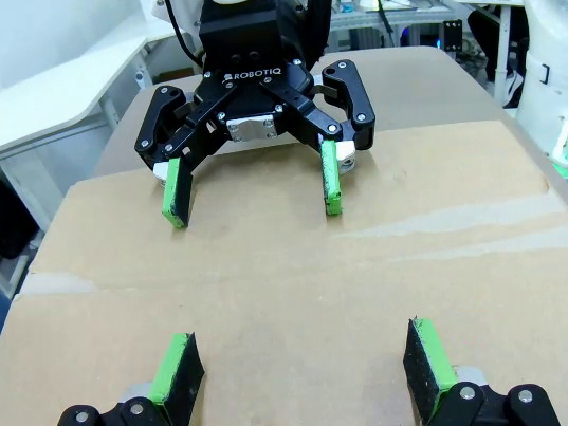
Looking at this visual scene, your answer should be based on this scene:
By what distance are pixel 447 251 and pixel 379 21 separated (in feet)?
4.885

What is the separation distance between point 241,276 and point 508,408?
140 millimetres

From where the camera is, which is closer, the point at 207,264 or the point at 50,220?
the point at 207,264

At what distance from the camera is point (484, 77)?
215.9cm

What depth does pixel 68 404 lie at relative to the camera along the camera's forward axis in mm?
144

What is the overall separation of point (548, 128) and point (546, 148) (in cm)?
3.8

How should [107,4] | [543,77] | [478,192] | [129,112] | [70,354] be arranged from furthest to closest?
[107,4] > [129,112] > [543,77] > [478,192] > [70,354]

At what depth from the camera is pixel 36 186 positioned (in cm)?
157.7

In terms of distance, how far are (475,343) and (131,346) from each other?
156 mm

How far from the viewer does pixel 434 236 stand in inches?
7.49

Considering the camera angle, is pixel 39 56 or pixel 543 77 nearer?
pixel 543 77

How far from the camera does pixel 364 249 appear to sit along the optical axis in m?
0.192

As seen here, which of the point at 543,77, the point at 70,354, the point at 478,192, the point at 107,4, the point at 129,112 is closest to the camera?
the point at 70,354

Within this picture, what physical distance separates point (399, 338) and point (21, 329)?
0.205m

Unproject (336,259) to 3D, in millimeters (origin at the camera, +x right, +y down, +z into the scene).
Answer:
(27, 23, 190)

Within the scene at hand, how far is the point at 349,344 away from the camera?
15.5 cm

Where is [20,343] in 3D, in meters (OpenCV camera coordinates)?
(-0.149, 0.074, 0.173)

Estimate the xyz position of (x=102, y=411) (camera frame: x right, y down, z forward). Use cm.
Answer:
(-8.0, 8.8, 14.1)

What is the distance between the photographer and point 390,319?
0.160 m

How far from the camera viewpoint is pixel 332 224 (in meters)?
0.209

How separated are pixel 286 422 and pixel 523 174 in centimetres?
20.2

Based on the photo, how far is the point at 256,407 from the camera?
0.139 metres

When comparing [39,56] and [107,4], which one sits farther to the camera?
[107,4]
